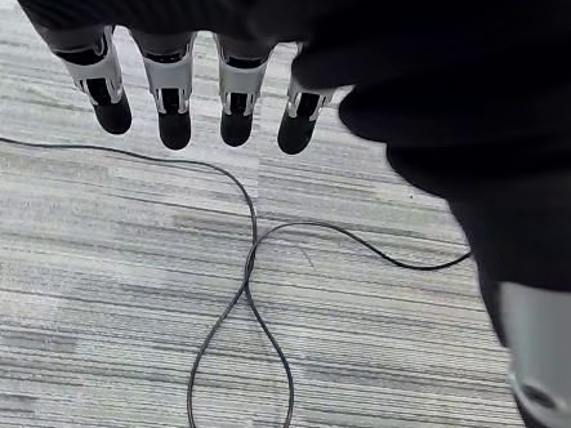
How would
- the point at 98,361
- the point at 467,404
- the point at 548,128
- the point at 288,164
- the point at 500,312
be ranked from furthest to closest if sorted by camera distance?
the point at 288,164 → the point at 467,404 → the point at 98,361 → the point at 500,312 → the point at 548,128

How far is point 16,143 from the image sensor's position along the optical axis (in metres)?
0.648

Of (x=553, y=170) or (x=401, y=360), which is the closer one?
(x=553, y=170)

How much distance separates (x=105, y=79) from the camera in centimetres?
12.7

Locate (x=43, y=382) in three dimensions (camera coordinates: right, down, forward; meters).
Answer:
(-0.324, 0.224, 0.504)

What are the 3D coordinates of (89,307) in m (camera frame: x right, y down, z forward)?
(-0.292, 0.139, 0.562)

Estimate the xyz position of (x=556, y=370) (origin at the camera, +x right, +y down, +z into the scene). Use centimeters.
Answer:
(6.8, 3.9, 10.8)

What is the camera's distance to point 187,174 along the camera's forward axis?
27.92 inches

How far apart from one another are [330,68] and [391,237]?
723mm

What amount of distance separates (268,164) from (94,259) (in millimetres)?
359

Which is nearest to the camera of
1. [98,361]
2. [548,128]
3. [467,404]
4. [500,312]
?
[548,128]

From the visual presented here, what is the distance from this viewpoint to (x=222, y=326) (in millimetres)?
602

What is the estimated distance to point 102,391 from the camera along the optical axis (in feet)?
1.704

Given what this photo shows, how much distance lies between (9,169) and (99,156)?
0.484ft

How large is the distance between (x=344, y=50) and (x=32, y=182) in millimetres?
715

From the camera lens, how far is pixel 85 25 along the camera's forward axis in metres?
0.085

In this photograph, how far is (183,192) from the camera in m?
0.692

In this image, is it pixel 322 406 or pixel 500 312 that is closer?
pixel 500 312

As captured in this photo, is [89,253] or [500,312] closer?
[500,312]

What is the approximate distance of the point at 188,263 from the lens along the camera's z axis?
633 millimetres

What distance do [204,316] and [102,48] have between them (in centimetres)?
54.0

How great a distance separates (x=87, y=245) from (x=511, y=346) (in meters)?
0.617

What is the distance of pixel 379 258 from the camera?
0.734m
